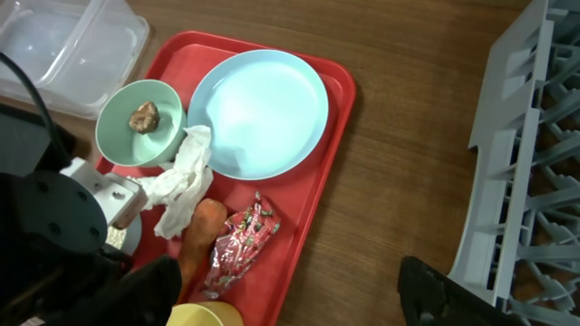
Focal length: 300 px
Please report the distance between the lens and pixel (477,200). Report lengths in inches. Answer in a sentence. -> The z-distance from the camera to pixel (477,200) is 11.2 in.
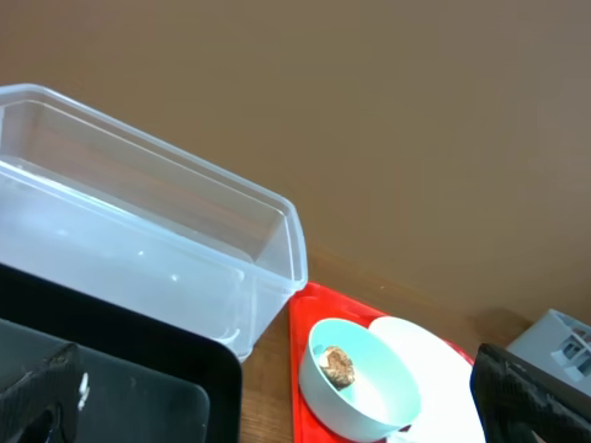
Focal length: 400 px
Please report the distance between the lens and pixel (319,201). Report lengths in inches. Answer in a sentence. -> The z-distance from the camera to pixel (319,201) is 24.9 in.
